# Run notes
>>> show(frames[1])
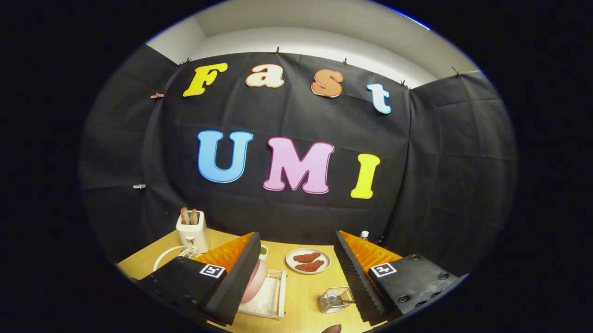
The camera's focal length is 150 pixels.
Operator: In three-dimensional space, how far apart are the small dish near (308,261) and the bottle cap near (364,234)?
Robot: Roughly 27.1 cm in a straight line.
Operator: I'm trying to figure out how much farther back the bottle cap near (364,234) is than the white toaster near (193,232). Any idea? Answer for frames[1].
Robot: Roughly 11.0 cm.
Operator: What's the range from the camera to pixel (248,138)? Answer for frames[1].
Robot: Close to 72.7 cm.
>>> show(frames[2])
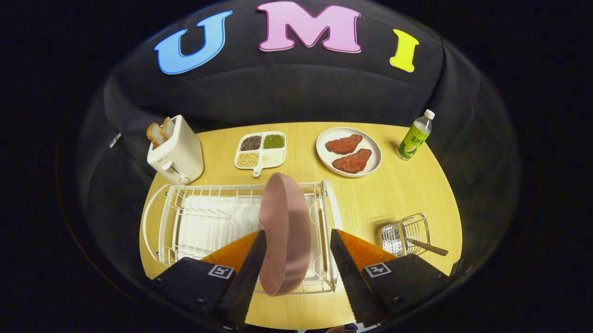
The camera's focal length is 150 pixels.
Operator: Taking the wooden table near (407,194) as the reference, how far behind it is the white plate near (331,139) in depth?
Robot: 11.7 cm farther.
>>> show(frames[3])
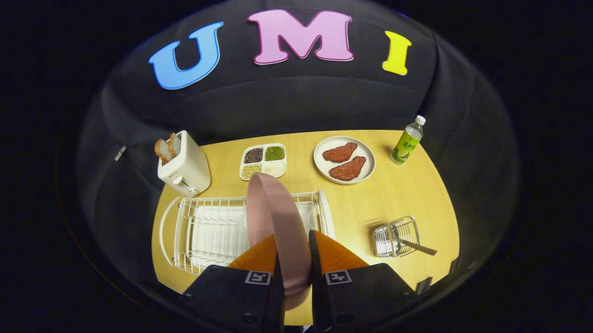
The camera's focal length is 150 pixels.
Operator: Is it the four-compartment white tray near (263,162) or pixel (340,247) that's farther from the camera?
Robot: the four-compartment white tray near (263,162)
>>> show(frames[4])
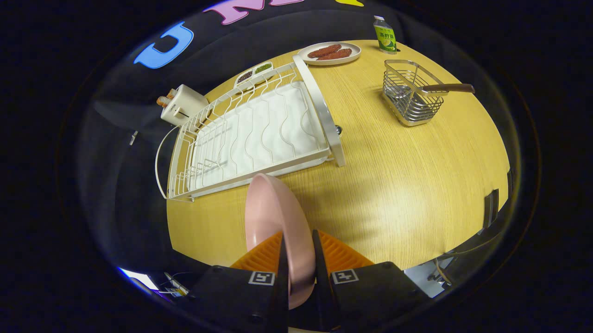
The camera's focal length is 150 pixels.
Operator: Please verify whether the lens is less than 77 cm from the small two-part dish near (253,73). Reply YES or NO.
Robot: YES
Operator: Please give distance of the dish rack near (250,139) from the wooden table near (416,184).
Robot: About 31.9 cm, straight-line.
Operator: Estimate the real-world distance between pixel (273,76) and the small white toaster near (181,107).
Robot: roughly 30.4 cm
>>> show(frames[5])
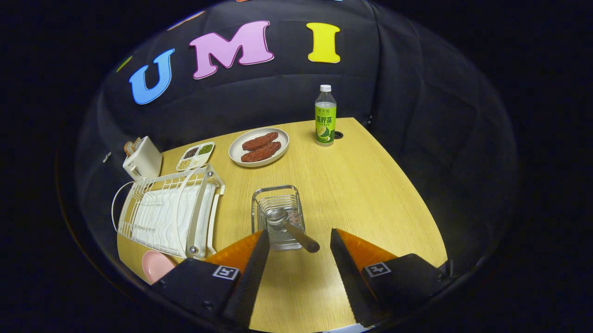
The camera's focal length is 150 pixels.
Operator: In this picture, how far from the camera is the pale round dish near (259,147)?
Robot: Roughly 47.2 cm from the viewpoint.
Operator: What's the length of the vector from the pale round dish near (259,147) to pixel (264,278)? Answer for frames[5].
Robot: I'd say 41.9 cm.
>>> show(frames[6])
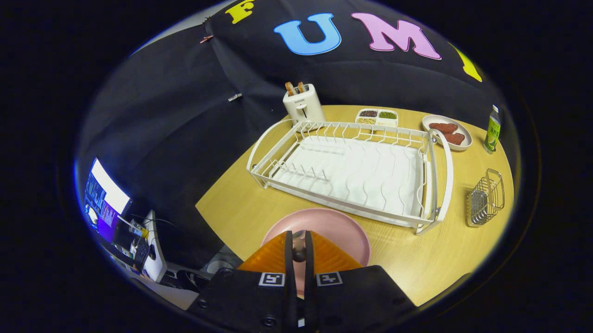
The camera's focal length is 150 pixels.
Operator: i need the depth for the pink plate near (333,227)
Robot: About 24.9 cm from the camera.
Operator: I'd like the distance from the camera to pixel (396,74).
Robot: The camera is 41.2 cm from pixel (396,74).
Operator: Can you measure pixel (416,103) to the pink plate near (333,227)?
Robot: I get 70.7 cm.
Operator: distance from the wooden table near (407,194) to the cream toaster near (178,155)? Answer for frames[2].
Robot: I'd say 62.2 cm.
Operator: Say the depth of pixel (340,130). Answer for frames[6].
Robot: Estimated at 48.6 cm.
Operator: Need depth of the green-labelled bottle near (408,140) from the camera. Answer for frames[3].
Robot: Maybe 37.2 cm.
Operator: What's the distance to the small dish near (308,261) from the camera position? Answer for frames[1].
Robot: I'd say 54.9 cm.
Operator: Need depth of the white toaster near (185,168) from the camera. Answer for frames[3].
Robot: Around 32.1 cm.
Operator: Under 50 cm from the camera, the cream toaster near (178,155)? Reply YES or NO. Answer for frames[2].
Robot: YES
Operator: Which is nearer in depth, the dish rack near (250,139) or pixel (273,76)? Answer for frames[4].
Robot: The dish rack near (250,139), by the look of it.
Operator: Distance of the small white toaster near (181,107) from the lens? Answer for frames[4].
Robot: Estimated at 31.1 cm.
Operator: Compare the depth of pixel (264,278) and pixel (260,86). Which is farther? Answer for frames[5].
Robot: That would be pixel (260,86).
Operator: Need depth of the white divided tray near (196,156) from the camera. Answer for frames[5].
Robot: It's about 47.0 cm away.
